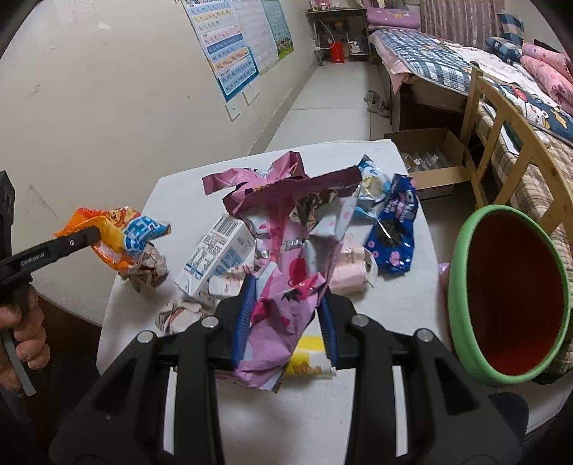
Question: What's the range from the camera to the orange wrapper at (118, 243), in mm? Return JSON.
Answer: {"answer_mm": 174}

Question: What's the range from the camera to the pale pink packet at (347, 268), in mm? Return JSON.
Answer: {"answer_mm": 220}

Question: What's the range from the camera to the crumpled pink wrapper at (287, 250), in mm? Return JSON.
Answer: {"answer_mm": 119}

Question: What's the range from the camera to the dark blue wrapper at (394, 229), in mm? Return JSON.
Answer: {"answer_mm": 234}

